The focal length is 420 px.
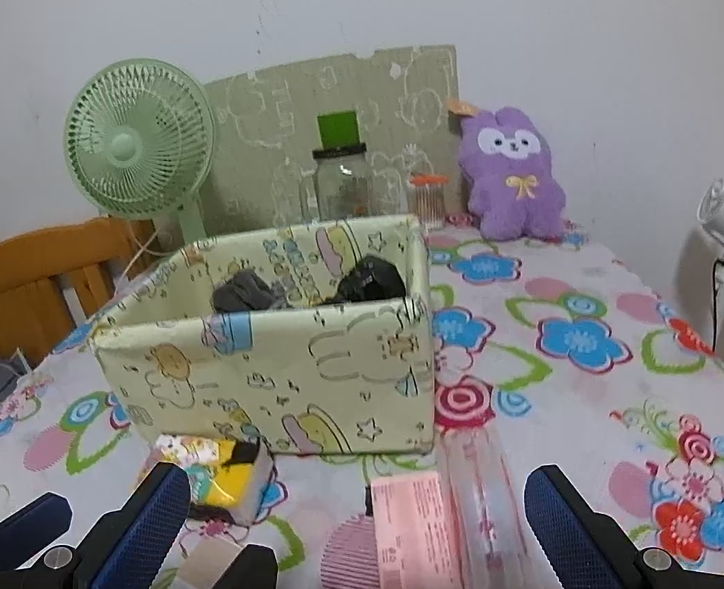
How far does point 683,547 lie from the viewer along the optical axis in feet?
0.438

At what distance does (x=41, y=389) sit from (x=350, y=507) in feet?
1.196

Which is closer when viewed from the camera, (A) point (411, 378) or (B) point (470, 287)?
(A) point (411, 378)

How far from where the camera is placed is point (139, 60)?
1.326ft

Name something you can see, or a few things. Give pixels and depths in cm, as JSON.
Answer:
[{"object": "pink packet", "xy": [419, 557], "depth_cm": 16.0}, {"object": "fuzzy purple plush bunny", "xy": [511, 181], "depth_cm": 52.1}, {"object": "flowered tablecloth", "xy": [601, 429], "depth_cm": 22.0}]

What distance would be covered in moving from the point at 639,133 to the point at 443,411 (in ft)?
2.146

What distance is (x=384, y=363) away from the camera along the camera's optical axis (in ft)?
0.654

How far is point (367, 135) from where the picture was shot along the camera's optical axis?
642mm

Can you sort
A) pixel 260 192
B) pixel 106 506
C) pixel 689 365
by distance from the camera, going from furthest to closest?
1. pixel 260 192
2. pixel 689 365
3. pixel 106 506

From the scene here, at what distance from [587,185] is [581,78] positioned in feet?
0.616

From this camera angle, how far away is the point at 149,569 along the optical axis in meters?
0.073

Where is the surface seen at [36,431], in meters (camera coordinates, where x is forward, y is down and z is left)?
(0.288, 0.114, 0.300)

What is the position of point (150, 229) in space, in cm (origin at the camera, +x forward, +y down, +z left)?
(71.0, -13.0, 38.8)

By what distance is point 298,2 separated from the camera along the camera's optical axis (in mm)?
551

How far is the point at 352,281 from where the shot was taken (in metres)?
0.268

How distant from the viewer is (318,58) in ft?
1.944

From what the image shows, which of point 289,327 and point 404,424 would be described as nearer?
point 289,327

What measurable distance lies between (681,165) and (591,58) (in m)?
0.260
